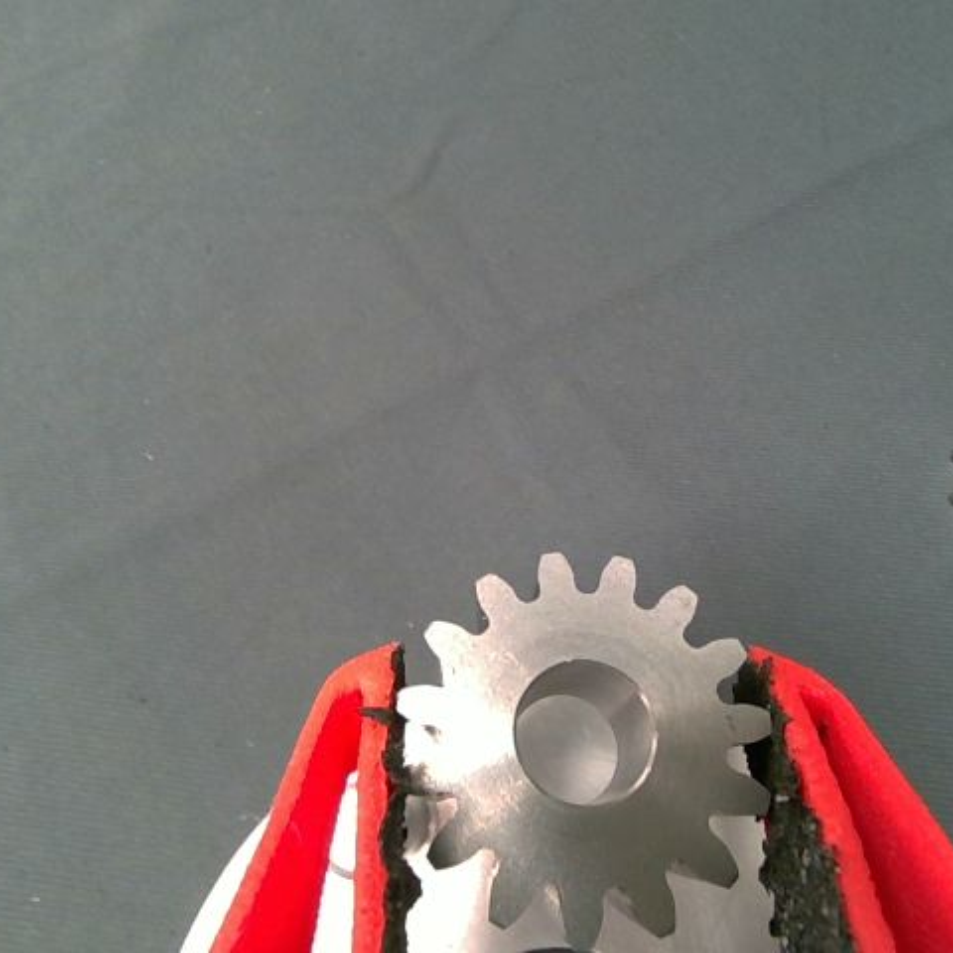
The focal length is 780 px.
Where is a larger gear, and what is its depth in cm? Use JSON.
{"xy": [606, 654], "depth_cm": 8.5}
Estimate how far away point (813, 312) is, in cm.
18.4
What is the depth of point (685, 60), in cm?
21.5
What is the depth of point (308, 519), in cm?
16.9
